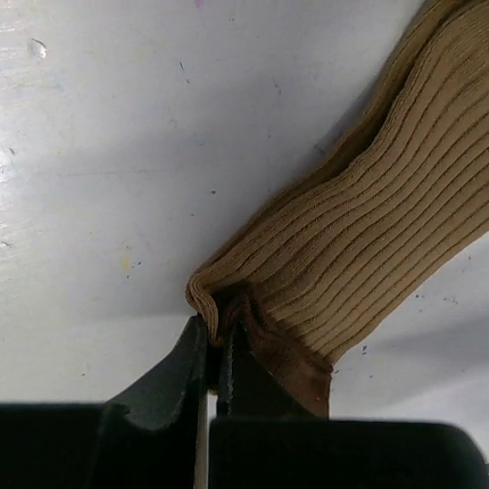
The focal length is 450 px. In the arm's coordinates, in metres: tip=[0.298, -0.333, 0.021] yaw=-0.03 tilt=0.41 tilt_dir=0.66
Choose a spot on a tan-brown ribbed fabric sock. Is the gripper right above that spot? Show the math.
Tan-brown ribbed fabric sock: at (480, 119)
Going straight down, the gripper lands at: (213, 308)
Offset right in the picture ≈ 0.083 m
Offset up in the picture ≈ 0.062 m
Picture right, in the arm's axes = (cos(yaw), sin(yaw)) = (cos(-0.03), sin(-0.03)) = (1.000, -0.030)
Picture up, in the arm's axes = (-sin(yaw), cos(yaw)) = (0.030, 1.000)
Move = offset right × picture right + offset up × picture up = 0.083 × (1.000, -0.030) + 0.062 × (0.030, 1.000) = (0.085, 0.060) m
Goal = tip + move = (0.298, -0.333) + (0.085, 0.060) = (0.383, -0.273) m
Distance to move = √(0.085² + 0.060²) = 0.104 m
Lined up (within 0.02 m)? 0.104 ≥ 0.02, so no
